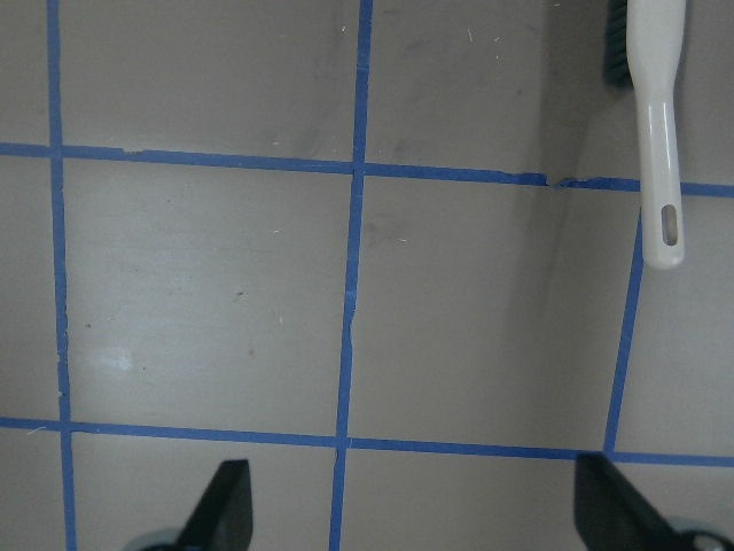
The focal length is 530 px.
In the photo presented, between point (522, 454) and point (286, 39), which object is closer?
point (286, 39)

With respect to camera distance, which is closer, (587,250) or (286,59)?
(286,59)

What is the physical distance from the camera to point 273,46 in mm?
412

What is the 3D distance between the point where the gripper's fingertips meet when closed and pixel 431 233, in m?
0.297

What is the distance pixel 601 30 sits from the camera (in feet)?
1.346

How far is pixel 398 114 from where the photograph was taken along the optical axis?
422mm

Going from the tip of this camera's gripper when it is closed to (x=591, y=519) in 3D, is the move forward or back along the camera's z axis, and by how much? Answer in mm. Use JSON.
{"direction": "back", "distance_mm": 27}

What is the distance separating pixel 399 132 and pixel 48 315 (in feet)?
1.091

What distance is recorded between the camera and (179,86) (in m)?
0.417

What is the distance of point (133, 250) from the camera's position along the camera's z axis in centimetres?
44.1

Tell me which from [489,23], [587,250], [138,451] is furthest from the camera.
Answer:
[138,451]

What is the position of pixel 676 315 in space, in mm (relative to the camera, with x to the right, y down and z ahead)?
(263, 32, 453)

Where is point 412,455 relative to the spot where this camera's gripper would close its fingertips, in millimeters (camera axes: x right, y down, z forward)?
(27, 101, 316)

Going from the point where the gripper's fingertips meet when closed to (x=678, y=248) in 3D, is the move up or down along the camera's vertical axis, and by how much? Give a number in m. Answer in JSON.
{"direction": "up", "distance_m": 0.077}

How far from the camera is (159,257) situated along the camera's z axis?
443 mm

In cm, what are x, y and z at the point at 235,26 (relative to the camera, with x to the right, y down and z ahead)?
(-10.2, -19.3, 40.9)

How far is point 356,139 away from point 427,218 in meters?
0.086

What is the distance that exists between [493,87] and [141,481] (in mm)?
456

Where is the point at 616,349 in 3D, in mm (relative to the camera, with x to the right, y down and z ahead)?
(214, 62, 459)

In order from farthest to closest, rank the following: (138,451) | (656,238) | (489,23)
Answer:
1. (138,451)
2. (489,23)
3. (656,238)

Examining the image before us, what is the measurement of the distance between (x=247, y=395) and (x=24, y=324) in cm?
19.8

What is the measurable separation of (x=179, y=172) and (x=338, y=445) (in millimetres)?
270

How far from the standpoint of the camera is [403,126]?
424 mm

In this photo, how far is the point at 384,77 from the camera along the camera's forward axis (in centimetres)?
41.7

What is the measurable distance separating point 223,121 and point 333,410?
0.851 feet

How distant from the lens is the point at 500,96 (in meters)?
0.420

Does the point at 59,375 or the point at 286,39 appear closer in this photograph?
the point at 286,39
